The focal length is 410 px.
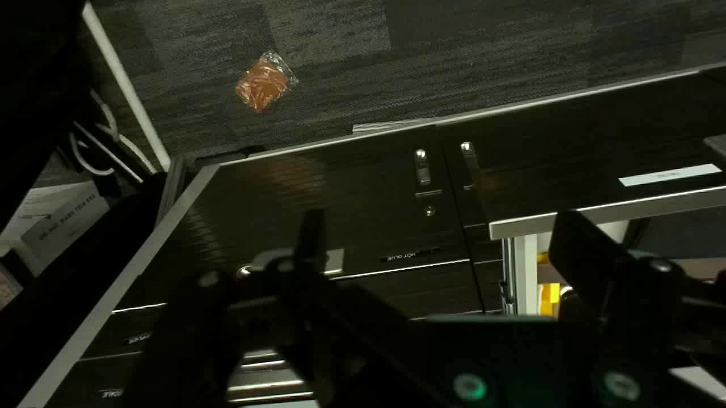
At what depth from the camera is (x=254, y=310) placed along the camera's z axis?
106 mm

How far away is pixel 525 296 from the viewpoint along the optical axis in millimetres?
390

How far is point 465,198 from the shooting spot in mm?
751

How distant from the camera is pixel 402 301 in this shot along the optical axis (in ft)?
1.855

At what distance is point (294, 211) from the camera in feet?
2.740
